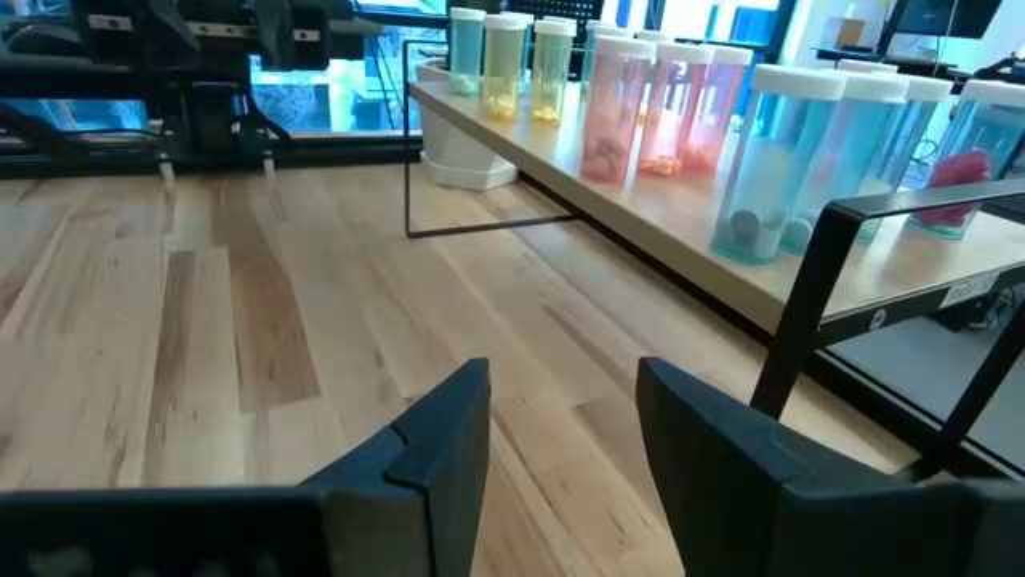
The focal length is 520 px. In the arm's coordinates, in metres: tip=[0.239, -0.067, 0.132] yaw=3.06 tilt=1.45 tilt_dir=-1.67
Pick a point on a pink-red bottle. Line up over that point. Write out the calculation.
Pink-red bottle: at (731, 61)
Where the gripper would land: below the picture
Gap right in the picture ≈ 0.085 m
Gap up in the picture ≈ 0.184 m
Picture right, in the arm's axes = (cos(yaw), sin(yaw)) = (cos(3.06), sin(3.06)) = (-0.997, 0.082)
Picture up, in the arm's axes = (-sin(yaw), cos(yaw)) = (-0.082, -0.997)
Move = gap right · picture right + gap up · picture up = 0.085 · (-0.997, 0.082) + 0.184 · (-0.082, -0.997) = (-0.100, -0.176) m
Target = tip + move = (0.239, -0.067) + (-0.100, -0.176) = (0.139, -0.243) m
Distance to move = √((-0.100)² + (-0.176)²) = 0.202 m
Lined up to begin with (within 0.02 m)? 0.202 ≥ 0.02, so no
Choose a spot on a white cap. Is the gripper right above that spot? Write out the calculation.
White cap: at (798, 82)
Where the gripper would land: below the picture
Gap right in the picture ≈ 0.065 m
Gap up in the picture ≈ 0.073 m
Picture right, in the arm's axes = (cos(yaw), sin(yaw)) = (cos(3.06), sin(3.06)) = (-0.997, 0.082)
Picture up, in the arm's axes = (-sin(yaw), cos(yaw)) = (-0.082, -0.997)
Move = gap right · picture right + gap up · picture up = 0.065 · (-0.997, 0.082) + 0.073 · (-0.082, -0.997) = (-0.071, -0.067) m
Target = tip + move = (0.239, -0.067) + (-0.071, -0.067) = (0.168, -0.134) m
Distance to move = √((-0.071)² + (-0.067)²) = 0.098 m
Lined up (within 0.02 m)? 0.098 ≥ 0.02, so no
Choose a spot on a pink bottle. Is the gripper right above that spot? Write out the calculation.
Pink bottle: at (625, 55)
Where the gripper would land: below the picture
Gap right in the picture ≈ 0.027 m
Gap up in the picture ≈ 0.147 m
Picture right, in the arm's axes = (cos(yaw), sin(yaw)) = (cos(3.06), sin(3.06)) = (-0.997, 0.082)
Picture up, in the arm's axes = (-sin(yaw), cos(yaw)) = (-0.082, -0.997)
Move = gap right · picture right + gap up · picture up = 0.027 · (-0.997, 0.082) + 0.147 · (-0.082, -0.997) = (-0.039, -0.144) m
Target = tip + move = (0.239, -0.067) + (-0.039, -0.144) = (0.200, -0.211) m
Distance to move = √((-0.039)² + (-0.144)²) = 0.149 m
Lined up (within 0.02 m)? 0.149 ≥ 0.02, so no
